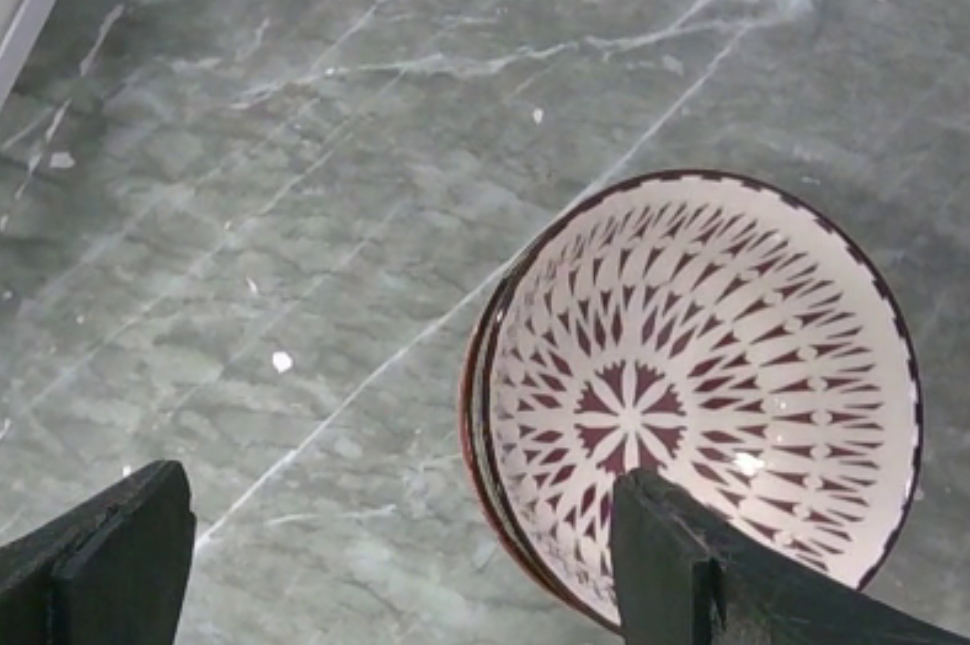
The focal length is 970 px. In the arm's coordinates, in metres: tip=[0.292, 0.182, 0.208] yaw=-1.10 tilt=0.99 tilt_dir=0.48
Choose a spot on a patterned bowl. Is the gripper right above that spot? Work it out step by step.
Patterned bowl: pixel (695, 331)
Going straight down, the gripper lands at: (440, 475)
Error right in the image ≈ 0.073 m
Error up in the image ≈ 0.039 m
Image right, in the arm's axes = (cos(yaw), sin(yaw)) = (cos(-1.10), sin(-1.10)) = (0.454, -0.891)
Image up, in the arm's axes = (-sin(yaw), cos(yaw)) = (0.891, 0.454)
Move = error right × image right + error up × image up = 0.073 × (0.454, -0.891) + 0.039 × (0.891, 0.454) = (0.068, -0.047) m
Goal = tip + move = (0.292, 0.182) + (0.068, -0.047) = (0.360, 0.135) m
Distance to move = √(0.068² + (-0.047)²) = 0.083 m
Lined up (within 0.02 m)? 0.083 ≥ 0.02, so no
